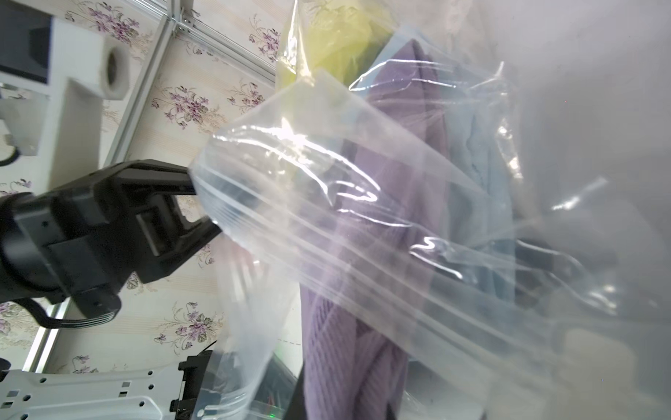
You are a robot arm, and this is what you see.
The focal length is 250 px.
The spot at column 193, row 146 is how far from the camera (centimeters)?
Estimated at 71 cm.
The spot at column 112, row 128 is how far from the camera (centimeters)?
The camera is 61 cm from the spot at column 112, row 128.
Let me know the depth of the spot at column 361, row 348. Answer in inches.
It's roughly 3 in from the lens.
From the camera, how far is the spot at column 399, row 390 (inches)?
I'd say 3 in.
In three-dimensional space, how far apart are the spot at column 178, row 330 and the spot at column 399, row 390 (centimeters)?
I get 76 cm.
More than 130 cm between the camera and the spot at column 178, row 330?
No.
